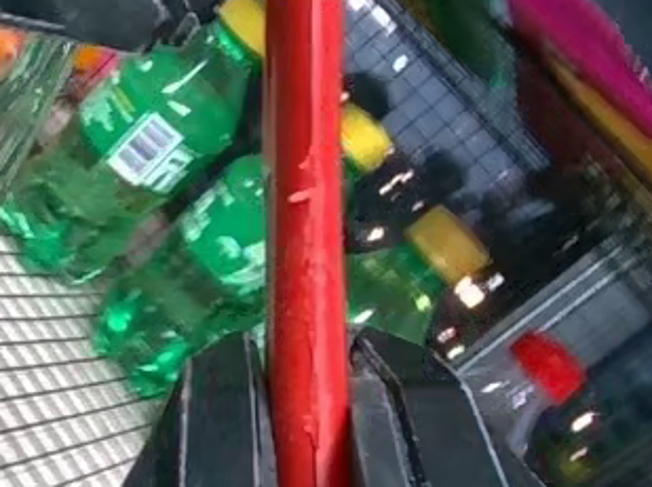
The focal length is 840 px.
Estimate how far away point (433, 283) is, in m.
0.339
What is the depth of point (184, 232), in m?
0.375
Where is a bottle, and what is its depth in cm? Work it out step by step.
Pixel: (150, 127)
Endpoints: (100, 88), (190, 176)
Size in the image = sqrt((190 - 100)^2 + (176 - 88)^2) = 126 px
Actual size: about 5.6 cm
Distance = focal length * actual size / size in the image = 840 * 5.6 / 126 = 37.3 cm
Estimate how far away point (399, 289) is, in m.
0.341
